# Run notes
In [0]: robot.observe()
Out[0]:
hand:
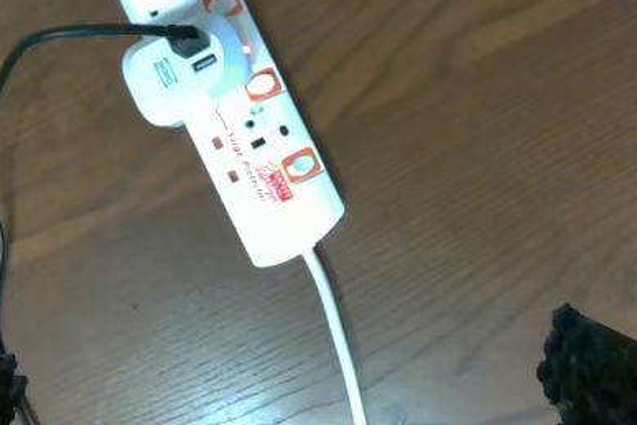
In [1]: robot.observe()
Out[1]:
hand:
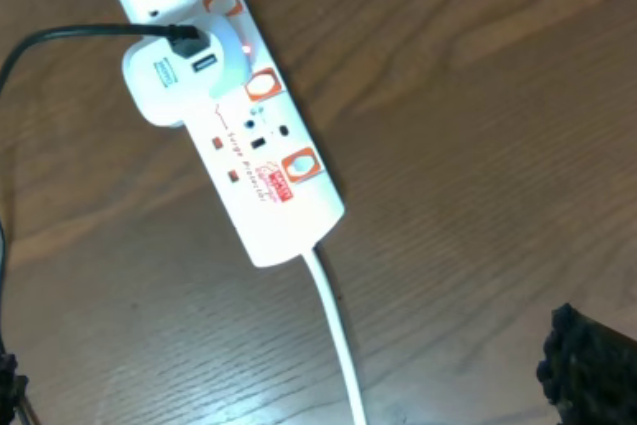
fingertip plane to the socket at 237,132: 0.23 metres
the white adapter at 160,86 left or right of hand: left
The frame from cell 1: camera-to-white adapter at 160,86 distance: 0.29 metres
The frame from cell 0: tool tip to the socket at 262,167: 0.23 metres
